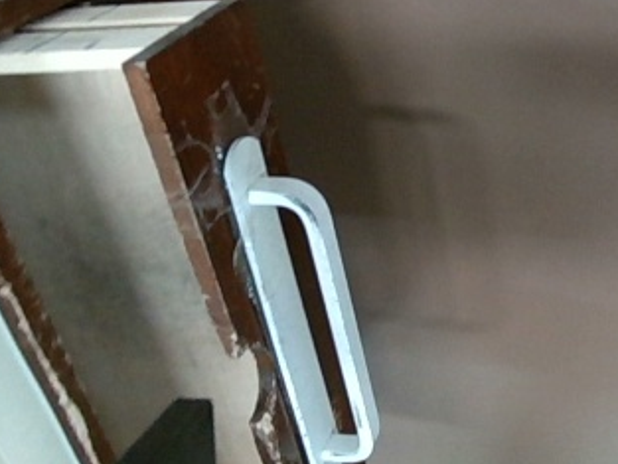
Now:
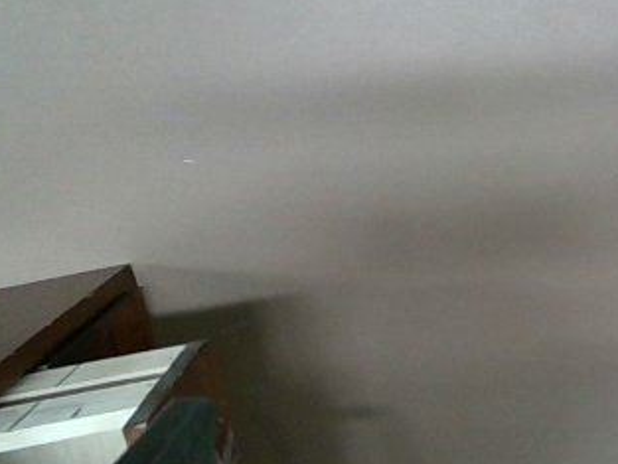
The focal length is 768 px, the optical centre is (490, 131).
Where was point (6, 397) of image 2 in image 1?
[39, 25]
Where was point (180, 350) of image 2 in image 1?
[212, 4]
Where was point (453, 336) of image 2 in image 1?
[532, 50]
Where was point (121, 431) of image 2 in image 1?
[121, 67]
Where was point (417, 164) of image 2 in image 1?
out of view
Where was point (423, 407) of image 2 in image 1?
[492, 122]
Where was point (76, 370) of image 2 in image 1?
[112, 10]
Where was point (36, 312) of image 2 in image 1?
out of view
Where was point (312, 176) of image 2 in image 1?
out of view
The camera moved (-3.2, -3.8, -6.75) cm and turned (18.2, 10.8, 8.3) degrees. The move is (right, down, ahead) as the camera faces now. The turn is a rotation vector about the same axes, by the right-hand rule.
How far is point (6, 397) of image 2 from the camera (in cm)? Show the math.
Match in image 1: (39, 25)
Lens distortion: small
Without the rotation = (39, 25) rotated by (-18.2, -10.8, -8.3) degrees = (-191, 364)
Shift in x = -191 - 6 = -197 px
Pixels from centre = -191 - 490 = -681 px
Depth = (focal length · move right - pixels from centre · move ahead) / shift = (768 · (-3.2) - (-681) · (-6.75)) / (-197) = (-2457.6 - 4596.75) / (-197) = -7054.35 / (-197) = 35.8 cm
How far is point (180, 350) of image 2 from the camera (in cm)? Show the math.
Match in image 1: (212, 4)
Lens distortion: small
Without the rotation = (212, 4) rotated by (-18.2, -10.8, -8.3) degrees = (32, 307)
Shift in x = 32 - 180 = -148 px
Pixels from centre = 32 - 490 = -458 px
Depth = (focal length · move right - pixels from centre · move ahead) / shift = (768 · (-3.2) - (-458) · (-6.75)) / (-148) = (-2457.6 - 3091.5) / (-148) = -5549.1 / (-148) = 37.5 cm
